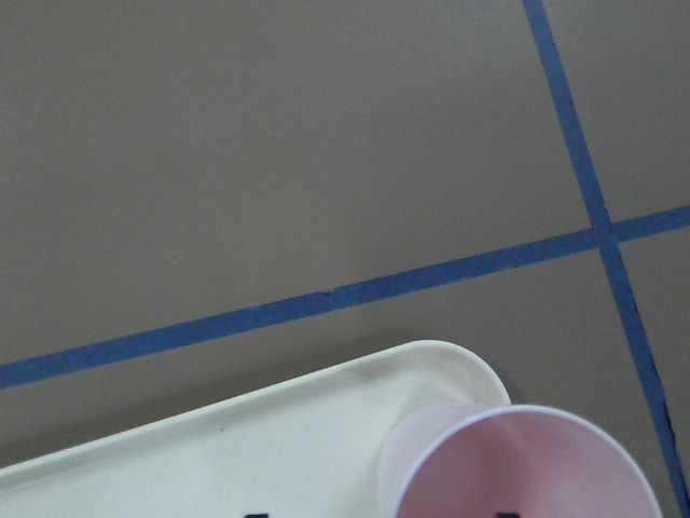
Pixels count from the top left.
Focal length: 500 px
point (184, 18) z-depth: 23.8 centimeters
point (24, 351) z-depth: 21.0 centimeters
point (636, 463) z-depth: 22.0 centimeters
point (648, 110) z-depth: 24.7 centimeters
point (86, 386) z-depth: 20.9 centimeters
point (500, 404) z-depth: 21.2 centimeters
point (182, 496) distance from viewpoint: 20.4 centimeters
